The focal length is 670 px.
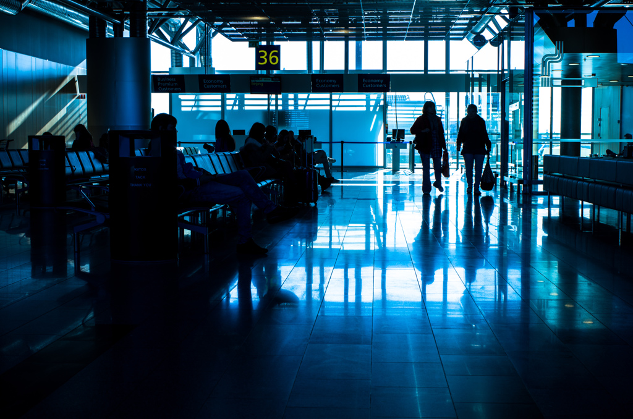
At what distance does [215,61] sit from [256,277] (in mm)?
20515

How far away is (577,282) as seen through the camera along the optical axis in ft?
15.0

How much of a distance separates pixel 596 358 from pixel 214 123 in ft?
76.3

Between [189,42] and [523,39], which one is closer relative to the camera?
[523,39]

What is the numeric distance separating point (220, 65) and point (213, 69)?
0.35m

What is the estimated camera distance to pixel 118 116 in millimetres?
17141

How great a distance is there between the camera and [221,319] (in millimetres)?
3619

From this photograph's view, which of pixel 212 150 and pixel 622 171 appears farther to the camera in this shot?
pixel 212 150

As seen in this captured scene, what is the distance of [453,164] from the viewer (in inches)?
934

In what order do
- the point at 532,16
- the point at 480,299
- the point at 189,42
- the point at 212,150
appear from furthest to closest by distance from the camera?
the point at 189,42, the point at 212,150, the point at 532,16, the point at 480,299

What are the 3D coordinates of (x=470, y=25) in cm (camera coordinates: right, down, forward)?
(449, -539, 1956)

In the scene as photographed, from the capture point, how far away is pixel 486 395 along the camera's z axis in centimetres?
249

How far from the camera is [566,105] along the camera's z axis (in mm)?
12906

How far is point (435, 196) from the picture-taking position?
38.3 ft

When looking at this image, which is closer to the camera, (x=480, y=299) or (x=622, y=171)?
(x=480, y=299)

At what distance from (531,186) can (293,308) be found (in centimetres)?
942

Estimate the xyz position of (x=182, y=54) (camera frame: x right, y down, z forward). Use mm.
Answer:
(-4976, -5731, 24797)

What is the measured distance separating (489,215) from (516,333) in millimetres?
5536

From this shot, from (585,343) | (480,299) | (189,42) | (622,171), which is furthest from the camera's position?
(189,42)

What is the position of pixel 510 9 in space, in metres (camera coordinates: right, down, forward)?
(3.83, -3.95, 13.23)

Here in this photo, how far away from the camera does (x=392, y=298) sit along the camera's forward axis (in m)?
4.11

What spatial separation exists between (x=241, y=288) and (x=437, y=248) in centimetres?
236

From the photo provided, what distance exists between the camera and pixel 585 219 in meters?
8.38
